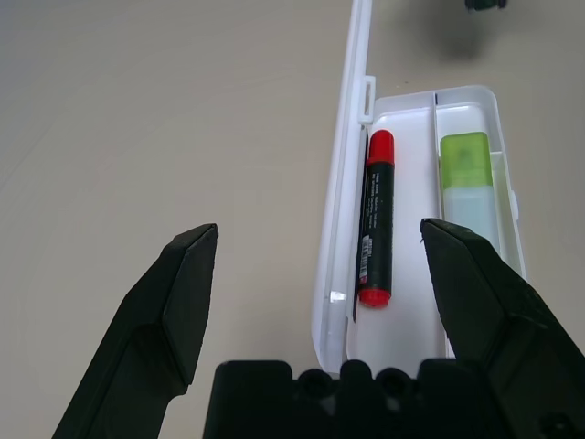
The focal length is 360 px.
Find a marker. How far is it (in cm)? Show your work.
Position in the image: (375, 279)
Opposite edges: (362, 218), (391, 219)
Size in pixels = sqrt((391 - 362)^2 + (219 - 218)^2) = 29 px
Physical size ≈ 1.7 cm
Depth = focal length * physical size / size in pixels = 360 * 1.7 / 29 = 21.1 cm
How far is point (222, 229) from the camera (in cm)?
26.6
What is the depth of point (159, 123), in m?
0.368
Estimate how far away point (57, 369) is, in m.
0.244
